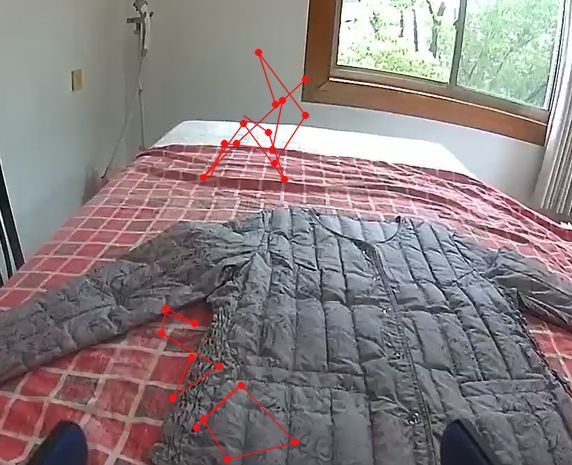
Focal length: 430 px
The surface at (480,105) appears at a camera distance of two hundred twenty-six centimetres.
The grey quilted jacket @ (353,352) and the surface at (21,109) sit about one hundred forty-three centimetres from each other.
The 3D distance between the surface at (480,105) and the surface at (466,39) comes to forty centimetres.
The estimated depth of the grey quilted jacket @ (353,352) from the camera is forty-five centimetres.
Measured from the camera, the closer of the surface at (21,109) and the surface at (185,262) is the surface at (185,262).
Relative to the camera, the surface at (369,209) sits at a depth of eighty-seven centimetres.
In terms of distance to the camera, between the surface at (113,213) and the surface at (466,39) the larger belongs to the surface at (466,39).
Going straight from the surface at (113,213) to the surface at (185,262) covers thirty centimetres.
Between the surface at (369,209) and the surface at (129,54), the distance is one hundred seventy-nine centimetres.
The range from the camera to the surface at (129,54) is two hundred five centimetres.
